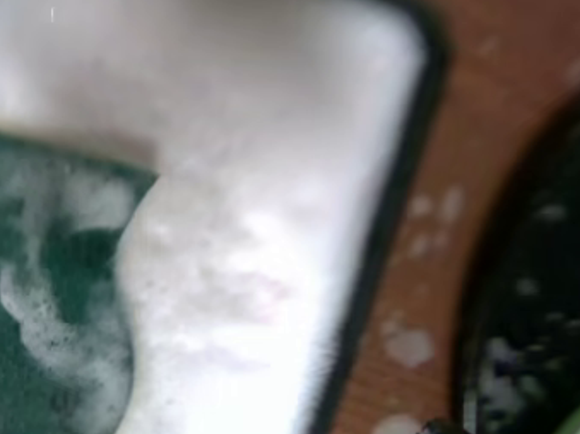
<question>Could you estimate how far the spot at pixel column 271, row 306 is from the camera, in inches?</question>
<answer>9.3 in</answer>
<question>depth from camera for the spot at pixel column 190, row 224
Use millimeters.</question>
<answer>224 mm</answer>
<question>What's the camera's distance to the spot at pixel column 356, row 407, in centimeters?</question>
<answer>28.1 cm</answer>
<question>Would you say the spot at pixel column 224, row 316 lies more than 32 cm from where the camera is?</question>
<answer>no</answer>
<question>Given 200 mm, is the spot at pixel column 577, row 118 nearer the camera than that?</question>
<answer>no</answer>
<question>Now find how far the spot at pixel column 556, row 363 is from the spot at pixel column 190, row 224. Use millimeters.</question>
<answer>215 mm</answer>
